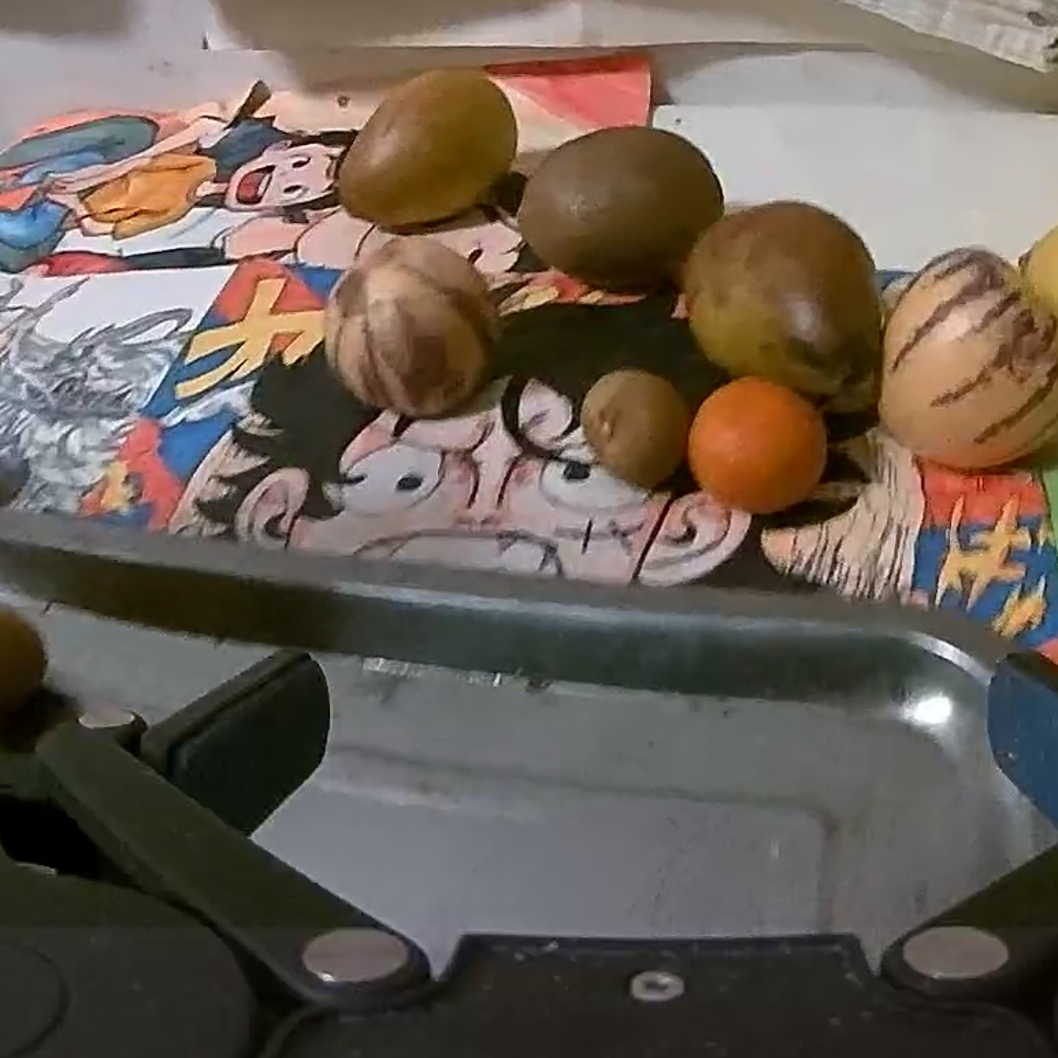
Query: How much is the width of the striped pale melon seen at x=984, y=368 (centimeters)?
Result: approximately 4.7 cm
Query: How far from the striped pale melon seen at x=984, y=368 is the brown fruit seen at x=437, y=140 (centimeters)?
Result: approximately 21.9 cm
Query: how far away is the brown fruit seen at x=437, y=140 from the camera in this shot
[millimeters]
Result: approximately 354 mm
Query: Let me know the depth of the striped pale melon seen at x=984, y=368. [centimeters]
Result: approximately 22.5 cm
